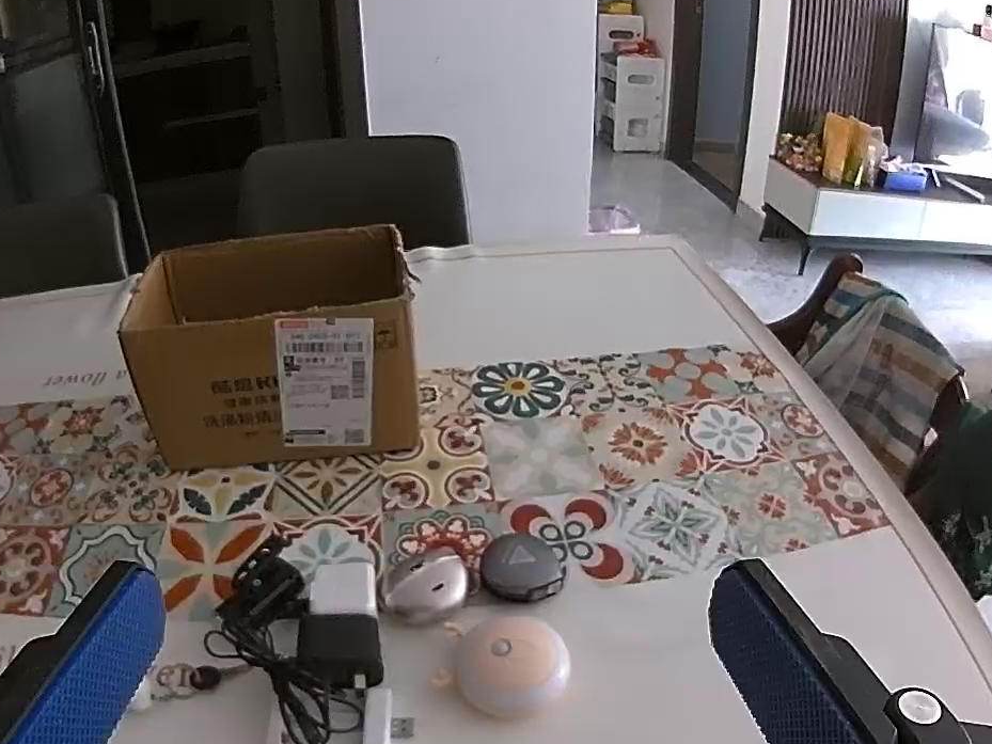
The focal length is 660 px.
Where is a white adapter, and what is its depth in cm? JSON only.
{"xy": [345, 588], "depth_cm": 42.9}
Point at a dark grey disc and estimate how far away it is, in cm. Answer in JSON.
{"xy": [521, 564], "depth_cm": 44.1}
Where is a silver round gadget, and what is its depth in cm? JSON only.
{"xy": [425, 588], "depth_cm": 42.8}
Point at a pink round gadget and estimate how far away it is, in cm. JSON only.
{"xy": [519, 668], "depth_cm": 36.7}
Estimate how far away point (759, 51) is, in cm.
245.2
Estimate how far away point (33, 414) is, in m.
0.645
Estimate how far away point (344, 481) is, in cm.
55.5
